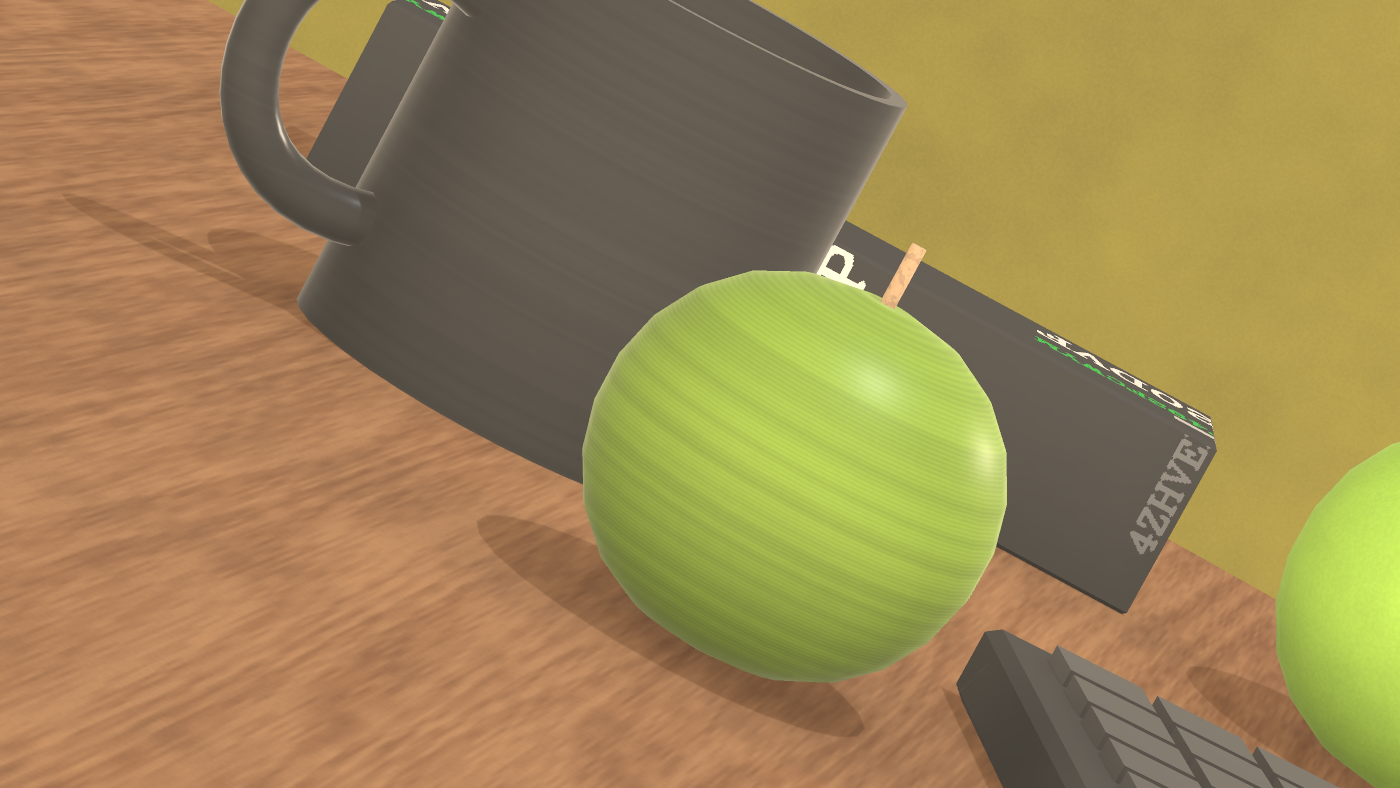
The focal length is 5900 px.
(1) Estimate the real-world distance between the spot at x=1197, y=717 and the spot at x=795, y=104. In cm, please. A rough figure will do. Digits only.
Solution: 12
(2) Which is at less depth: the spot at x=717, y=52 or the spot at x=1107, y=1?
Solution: spot at x=717, y=52
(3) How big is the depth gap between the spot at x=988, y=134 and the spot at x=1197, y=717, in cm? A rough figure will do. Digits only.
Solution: 57
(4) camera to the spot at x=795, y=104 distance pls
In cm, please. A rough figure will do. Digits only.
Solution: 98
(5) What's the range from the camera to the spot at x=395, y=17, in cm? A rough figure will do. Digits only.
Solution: 114
